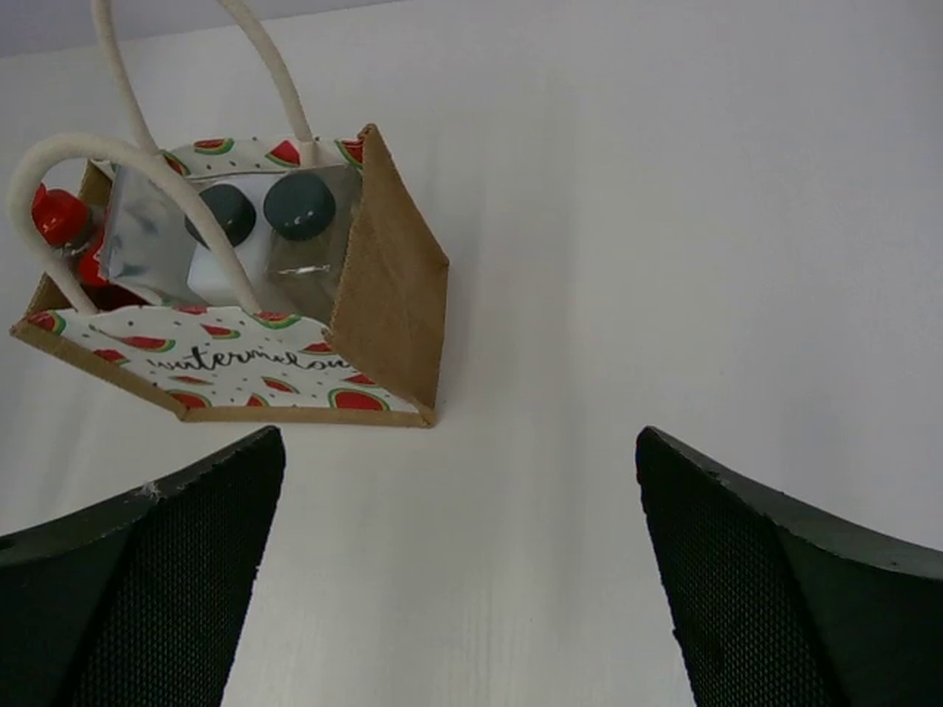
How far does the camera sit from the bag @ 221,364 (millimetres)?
369 mm
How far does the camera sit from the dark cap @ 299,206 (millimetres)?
292 mm
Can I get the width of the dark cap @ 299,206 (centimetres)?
3.4 cm
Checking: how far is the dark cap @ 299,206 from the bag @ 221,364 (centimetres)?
13.4 cm
